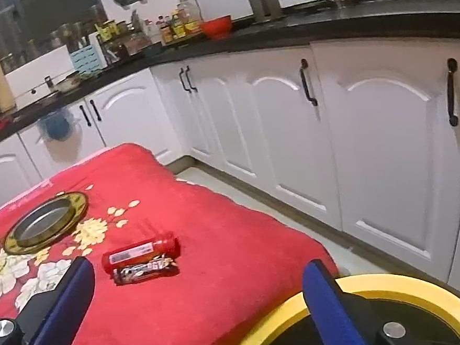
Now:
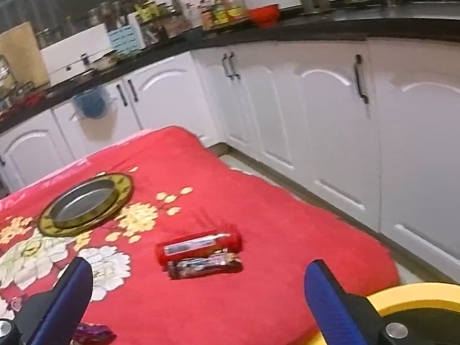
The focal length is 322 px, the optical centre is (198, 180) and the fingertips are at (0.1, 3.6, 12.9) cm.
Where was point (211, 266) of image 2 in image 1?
[150, 271]
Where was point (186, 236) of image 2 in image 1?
[128, 245]
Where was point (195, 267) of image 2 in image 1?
[136, 273]
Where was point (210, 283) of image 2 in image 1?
[150, 286]
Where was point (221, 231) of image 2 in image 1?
[159, 239]
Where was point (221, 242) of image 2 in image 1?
[159, 248]
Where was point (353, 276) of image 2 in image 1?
[285, 274]
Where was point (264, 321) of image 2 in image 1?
[195, 318]
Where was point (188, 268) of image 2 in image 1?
[130, 274]
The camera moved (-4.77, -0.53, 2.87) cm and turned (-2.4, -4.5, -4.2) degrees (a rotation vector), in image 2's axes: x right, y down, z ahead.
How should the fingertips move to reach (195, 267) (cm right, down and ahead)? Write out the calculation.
In image 1: (136, 273)
Lens distortion: too large to triangulate
Depth ≈ 33.6 cm
Right of the camera ≈ -0.4 cm
Down from the camera ≈ 9.4 cm
Offset = (right, down, depth) - fingertips = (-0.4, 9.4, 33.6) - (0.1, 3.6, 12.9) = (-0.5, 5.8, 20.7) cm
Between the fingers? no
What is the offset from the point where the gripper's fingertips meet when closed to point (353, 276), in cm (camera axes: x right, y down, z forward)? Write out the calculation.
In image 1: (285, 274)
Lens distortion: too large to triangulate
Depth ≈ 28.1 cm
Right of the camera ≈ 15.3 cm
Down from the camera ≈ 9.5 cm
Offset = (right, down, depth) - fingertips = (15.3, 9.5, 28.1) - (0.1, 3.6, 12.9) = (15.2, 5.9, 15.2) cm
Between the fingers? no
